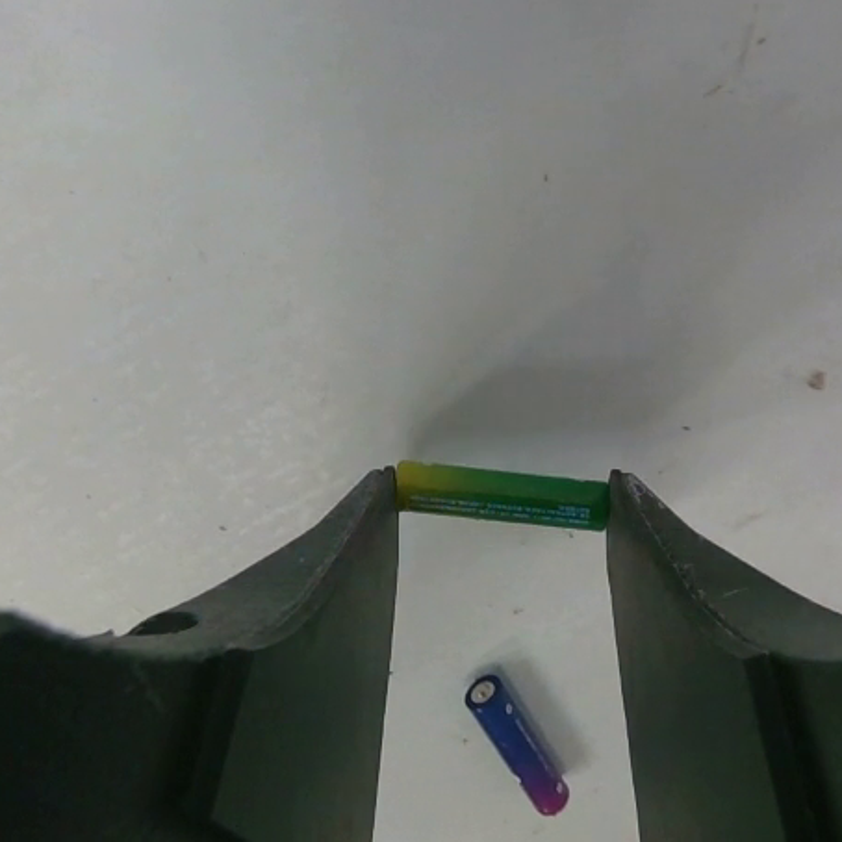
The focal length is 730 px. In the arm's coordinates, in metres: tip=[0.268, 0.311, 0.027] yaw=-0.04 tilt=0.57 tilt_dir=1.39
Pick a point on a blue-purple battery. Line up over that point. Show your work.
Blue-purple battery: at (496, 711)
Where the gripper would land: (504, 483)
Error right in the picture ≈ -0.002 m
Error up in the picture ≈ -0.064 m
Picture right, in the arm's axes = (cos(yaw), sin(yaw)) = (cos(-0.04), sin(-0.04)) = (0.999, -0.040)
Picture up, in the arm's axes = (-sin(yaw), cos(yaw)) = (0.040, 0.999)
Move = error right · picture right + error up · picture up = -0.002 · (0.999, -0.040) + (-0.064) · (0.040, 0.999) = (-0.005, -0.064) m
Target = tip + move = (0.268, 0.311) + (-0.005, -0.064) = (0.263, 0.247) m
Length of the move = √((-0.005)² + (-0.064)²) = 0.064 m
Lined up before moving (within 0.02 m)? 0.064 ≥ 0.02, so no
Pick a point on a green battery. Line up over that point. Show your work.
Green battery: at (455, 490)
Where the gripper would land: (504, 483)
Error right in the picture ≈ -0.010 m
Error up in the picture ≈ 0.003 m
Picture right, in the arm's axes = (cos(yaw), sin(yaw)) = (cos(-0.04), sin(-0.04)) = (0.999, -0.040)
Picture up, in the arm's axes = (-sin(yaw), cos(yaw)) = (0.040, 0.999)
Move = error right · picture right + error up · picture up = -0.010 · (0.999, -0.040) + 0.003 · (0.040, 0.999) = (-0.010, 0.003) m
Target = tip + move = (0.268, 0.311) + (-0.010, 0.003) = (0.258, 0.314) m
Length of the move = √((-0.010)² + 0.003²) = 0.010 m
Lined up before moving (within 0.02 m)? 0.010 < 0.02, so yes
